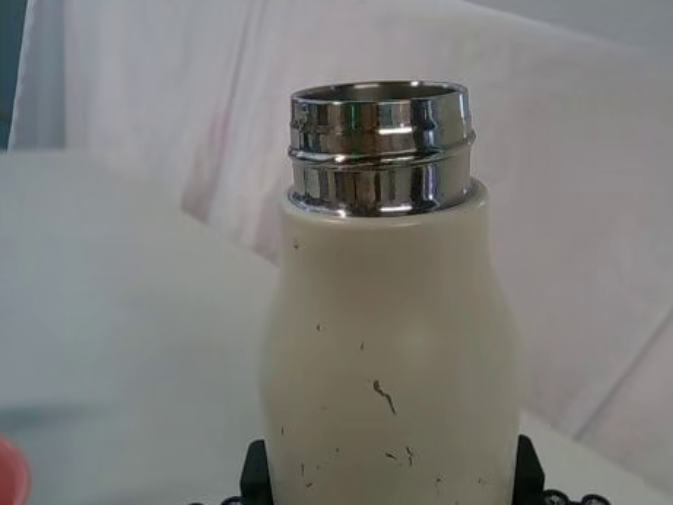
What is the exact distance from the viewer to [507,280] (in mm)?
539

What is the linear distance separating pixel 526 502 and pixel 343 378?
0.07m

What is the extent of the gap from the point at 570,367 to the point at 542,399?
0.04m

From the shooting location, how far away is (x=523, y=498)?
149 mm

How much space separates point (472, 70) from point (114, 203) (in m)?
0.42

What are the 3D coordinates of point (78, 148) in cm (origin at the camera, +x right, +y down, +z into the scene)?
(-39.5, -16.0, 90.6)

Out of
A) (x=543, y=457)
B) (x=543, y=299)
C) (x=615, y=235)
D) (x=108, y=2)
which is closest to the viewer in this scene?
(x=543, y=457)

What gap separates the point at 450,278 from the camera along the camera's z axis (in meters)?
0.12

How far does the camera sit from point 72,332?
43.7 centimetres

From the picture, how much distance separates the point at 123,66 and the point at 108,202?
0.786 feet

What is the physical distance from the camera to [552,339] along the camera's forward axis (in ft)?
1.71

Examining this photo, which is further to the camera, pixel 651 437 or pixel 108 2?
pixel 108 2

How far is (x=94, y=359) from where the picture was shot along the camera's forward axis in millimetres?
415

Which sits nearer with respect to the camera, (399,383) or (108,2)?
(399,383)

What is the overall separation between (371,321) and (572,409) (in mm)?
468

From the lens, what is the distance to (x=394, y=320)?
121 mm

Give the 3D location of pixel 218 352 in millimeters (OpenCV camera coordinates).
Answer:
(-93, 80, 460)

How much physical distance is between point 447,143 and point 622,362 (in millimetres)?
450

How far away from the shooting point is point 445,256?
0.12m

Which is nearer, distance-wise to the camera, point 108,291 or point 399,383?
point 399,383

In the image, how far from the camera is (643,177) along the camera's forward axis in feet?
1.51

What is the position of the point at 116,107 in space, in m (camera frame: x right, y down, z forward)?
(-0.311, -0.205, 0.835)

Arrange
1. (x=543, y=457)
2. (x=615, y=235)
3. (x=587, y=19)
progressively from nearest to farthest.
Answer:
(x=543, y=457), (x=615, y=235), (x=587, y=19)
